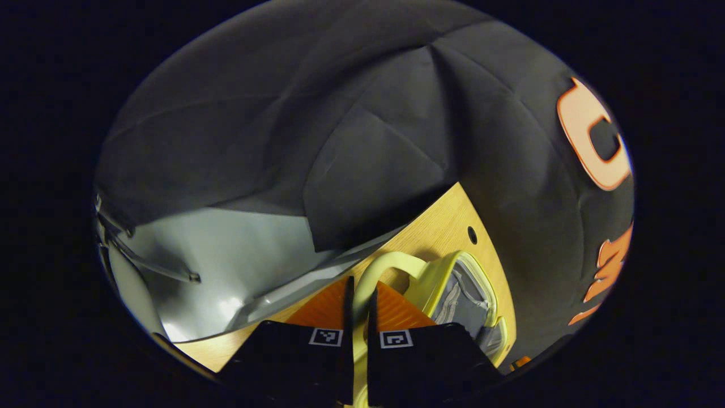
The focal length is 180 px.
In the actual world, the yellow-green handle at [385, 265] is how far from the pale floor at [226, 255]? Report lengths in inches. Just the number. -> 30.7
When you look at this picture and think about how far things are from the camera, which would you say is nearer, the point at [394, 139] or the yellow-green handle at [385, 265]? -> yellow-green handle at [385, 265]
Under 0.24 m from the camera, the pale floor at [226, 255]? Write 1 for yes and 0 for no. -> 0
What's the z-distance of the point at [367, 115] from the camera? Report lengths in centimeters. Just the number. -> 48.5
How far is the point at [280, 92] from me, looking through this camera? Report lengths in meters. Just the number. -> 0.312
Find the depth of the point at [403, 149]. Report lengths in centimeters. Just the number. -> 54.4
